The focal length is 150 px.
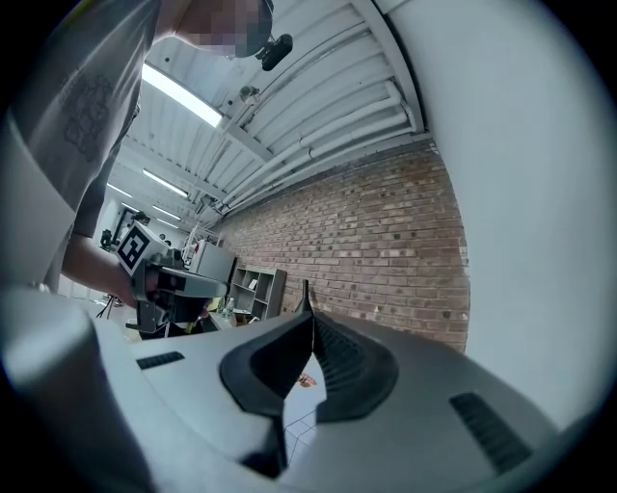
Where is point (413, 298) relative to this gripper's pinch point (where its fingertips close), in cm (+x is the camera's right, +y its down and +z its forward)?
(58.6, 27.4, 59.6)

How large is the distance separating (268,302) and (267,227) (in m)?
1.104

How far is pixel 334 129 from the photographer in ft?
3.641

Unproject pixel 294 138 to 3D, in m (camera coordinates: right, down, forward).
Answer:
(-0.218, -1.347, 1.658)

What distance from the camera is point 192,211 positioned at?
415.6 cm

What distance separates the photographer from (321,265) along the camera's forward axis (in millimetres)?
1195

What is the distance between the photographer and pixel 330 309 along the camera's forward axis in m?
0.998

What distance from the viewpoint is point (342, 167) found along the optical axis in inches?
58.26

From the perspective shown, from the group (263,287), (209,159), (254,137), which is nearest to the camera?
(263,287)

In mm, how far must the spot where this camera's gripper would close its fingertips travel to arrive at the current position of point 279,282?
1316

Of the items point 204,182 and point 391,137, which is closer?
point 391,137

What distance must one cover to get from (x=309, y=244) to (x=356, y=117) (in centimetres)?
118.2

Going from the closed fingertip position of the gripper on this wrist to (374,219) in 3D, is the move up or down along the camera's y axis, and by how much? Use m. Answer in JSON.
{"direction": "up", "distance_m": 0.223}

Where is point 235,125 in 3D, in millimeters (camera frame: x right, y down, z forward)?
(-996, -1532, 1494)

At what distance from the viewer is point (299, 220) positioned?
160.1cm

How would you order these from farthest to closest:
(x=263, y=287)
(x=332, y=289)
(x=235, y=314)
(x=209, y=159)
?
(x=209, y=159) → (x=263, y=287) → (x=235, y=314) → (x=332, y=289)

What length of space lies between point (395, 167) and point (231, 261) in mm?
2522

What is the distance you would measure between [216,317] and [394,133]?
92.58 inches

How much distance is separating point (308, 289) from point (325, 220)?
64.4 cm

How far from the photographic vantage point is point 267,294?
1.450 metres

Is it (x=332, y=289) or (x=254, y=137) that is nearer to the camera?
(x=332, y=289)

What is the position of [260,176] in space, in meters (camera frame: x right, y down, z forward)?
(-0.753, -0.971, 2.009)

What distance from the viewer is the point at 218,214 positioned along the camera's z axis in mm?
3711

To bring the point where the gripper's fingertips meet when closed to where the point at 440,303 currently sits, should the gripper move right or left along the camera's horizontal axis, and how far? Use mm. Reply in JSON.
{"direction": "right", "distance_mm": 701}

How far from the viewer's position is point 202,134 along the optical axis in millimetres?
1673

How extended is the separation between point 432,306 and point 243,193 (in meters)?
2.951

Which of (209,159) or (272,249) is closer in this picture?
(272,249)
